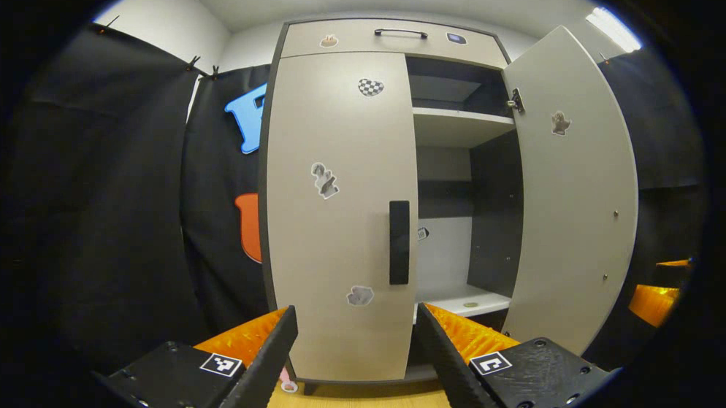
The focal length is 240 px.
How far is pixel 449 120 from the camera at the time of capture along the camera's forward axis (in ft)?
1.29

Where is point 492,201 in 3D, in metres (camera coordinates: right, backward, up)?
(0.329, -0.528, 0.008)

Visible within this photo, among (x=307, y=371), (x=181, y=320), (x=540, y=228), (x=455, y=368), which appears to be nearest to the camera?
(x=455, y=368)

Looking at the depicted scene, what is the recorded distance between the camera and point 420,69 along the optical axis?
41.6cm

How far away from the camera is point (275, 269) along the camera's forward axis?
36.7cm

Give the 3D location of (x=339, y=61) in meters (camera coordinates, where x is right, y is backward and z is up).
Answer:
(-0.042, -0.354, 0.297)

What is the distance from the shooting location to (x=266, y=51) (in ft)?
3.25

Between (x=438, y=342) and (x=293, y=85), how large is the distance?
0.45 metres

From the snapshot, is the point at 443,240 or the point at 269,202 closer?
the point at 269,202

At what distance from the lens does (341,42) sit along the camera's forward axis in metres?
0.35

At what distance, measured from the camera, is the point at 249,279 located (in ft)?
2.60

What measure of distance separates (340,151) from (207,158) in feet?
2.36

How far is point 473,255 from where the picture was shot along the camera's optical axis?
0.63m

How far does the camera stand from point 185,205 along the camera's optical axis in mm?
741

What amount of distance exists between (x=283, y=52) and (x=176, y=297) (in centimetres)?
93.9

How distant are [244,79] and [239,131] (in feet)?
0.95

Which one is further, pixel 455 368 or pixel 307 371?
pixel 307 371

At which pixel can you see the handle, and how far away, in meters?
[398, 241], 0.336 meters
